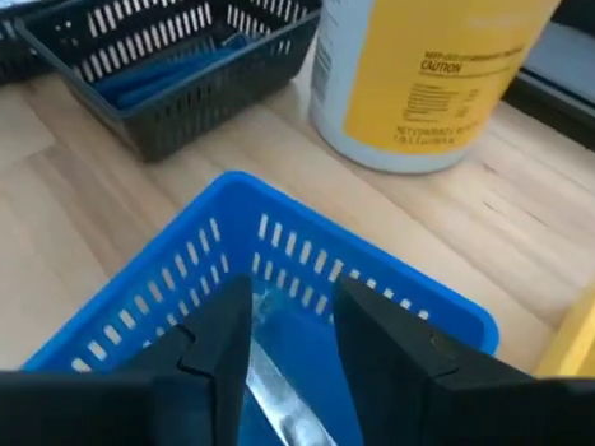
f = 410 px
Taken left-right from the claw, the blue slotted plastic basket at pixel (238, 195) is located 2.0 centimeters to the left.
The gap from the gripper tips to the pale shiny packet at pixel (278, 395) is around 6.9 centimeters.
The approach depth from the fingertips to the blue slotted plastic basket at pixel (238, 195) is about 6.2 centimeters.
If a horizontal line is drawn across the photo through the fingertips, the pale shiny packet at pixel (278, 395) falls below it.
